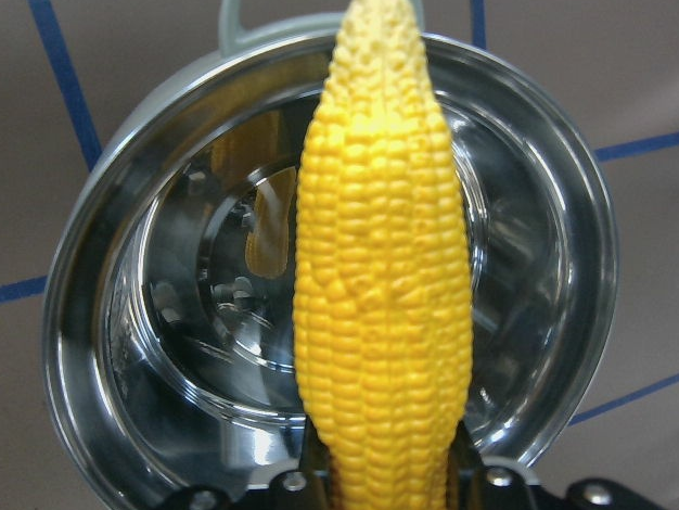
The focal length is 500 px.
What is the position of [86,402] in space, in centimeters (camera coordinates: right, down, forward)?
(-9.3, 5.4, 18.4)

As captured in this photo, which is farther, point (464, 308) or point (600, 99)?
point (600, 99)

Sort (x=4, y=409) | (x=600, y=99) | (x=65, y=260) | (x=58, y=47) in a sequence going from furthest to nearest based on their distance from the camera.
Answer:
1. (x=600, y=99)
2. (x=4, y=409)
3. (x=58, y=47)
4. (x=65, y=260)

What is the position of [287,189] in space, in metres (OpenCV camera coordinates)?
(-0.027, -0.034, 0.261)

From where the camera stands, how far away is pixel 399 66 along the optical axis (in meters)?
0.119

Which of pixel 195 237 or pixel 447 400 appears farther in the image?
pixel 195 237

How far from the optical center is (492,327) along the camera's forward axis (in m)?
0.280

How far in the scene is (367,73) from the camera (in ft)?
0.395

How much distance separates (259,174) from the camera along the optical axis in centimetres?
25.4

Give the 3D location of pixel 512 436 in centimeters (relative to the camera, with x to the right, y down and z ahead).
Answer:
(8.9, 9.3, 25.6)

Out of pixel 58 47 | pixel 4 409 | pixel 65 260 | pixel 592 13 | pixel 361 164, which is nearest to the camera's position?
pixel 361 164

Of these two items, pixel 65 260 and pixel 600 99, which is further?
pixel 600 99

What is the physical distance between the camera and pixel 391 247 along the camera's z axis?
0.116 meters

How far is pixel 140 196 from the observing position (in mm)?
167

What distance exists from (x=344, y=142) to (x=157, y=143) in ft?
0.245

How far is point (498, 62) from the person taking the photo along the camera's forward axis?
0.587ft

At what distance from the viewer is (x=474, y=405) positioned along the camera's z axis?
276 mm

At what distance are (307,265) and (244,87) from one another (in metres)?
0.074

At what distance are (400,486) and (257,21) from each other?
0.806 feet

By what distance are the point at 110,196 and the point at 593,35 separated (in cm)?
32.5

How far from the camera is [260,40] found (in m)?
0.166

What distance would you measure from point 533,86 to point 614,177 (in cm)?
23.4

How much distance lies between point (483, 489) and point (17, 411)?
0.308 m
